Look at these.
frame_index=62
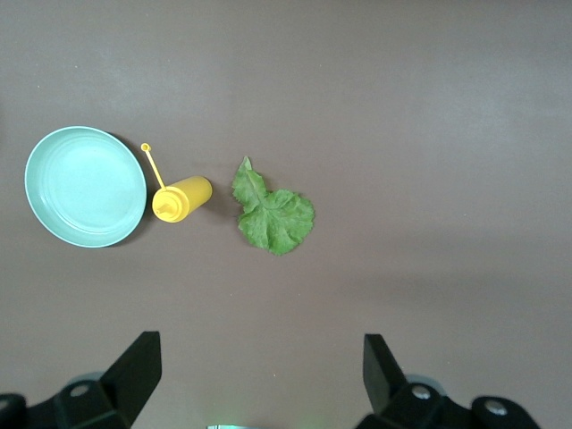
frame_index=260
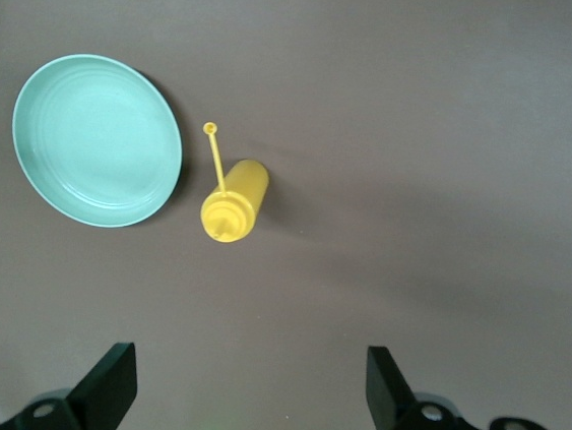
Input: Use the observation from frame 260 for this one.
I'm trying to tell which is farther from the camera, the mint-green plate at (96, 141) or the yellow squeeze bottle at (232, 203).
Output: Of the two, the mint-green plate at (96, 141) and the yellow squeeze bottle at (232, 203), the farther is the mint-green plate.
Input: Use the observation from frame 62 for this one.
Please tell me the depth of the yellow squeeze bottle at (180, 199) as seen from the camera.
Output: Along the camera's viewing axis, the yellow squeeze bottle at (180, 199) is 17.1 in out.
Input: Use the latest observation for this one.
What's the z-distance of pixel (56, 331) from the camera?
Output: The estimated depth of pixel (56, 331) from the camera is 22.3 in.
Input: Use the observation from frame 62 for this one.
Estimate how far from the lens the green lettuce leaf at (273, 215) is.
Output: The camera sees the green lettuce leaf at (273, 215) at a depth of 22.6 in.
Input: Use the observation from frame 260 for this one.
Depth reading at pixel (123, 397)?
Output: The camera sees pixel (123, 397) at a depth of 5.5 in.
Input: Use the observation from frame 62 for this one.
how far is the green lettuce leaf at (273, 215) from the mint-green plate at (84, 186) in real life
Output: The segment joining the mint-green plate at (84, 186) and the green lettuce leaf at (273, 215) has a length of 12.7 in.
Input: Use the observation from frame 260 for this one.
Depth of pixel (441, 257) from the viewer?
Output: Seen from the camera, pixel (441, 257) lies at a depth of 19.4 in.
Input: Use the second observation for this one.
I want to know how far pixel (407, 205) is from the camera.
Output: From the look of it, pixel (407, 205) is 18.6 in from the camera.
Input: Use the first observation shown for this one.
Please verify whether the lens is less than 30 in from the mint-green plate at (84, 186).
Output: Yep
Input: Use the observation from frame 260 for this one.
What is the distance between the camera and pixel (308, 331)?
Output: From the lens, pixel (308, 331) is about 21.3 in away.
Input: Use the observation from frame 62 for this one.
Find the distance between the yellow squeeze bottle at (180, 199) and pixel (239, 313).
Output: The straight-line distance between the yellow squeeze bottle at (180, 199) and pixel (239, 313) is 10.8 in.
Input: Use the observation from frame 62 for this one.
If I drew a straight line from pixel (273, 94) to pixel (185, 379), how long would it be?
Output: Between pixel (273, 94) and pixel (185, 379), the distance is 21.3 in.
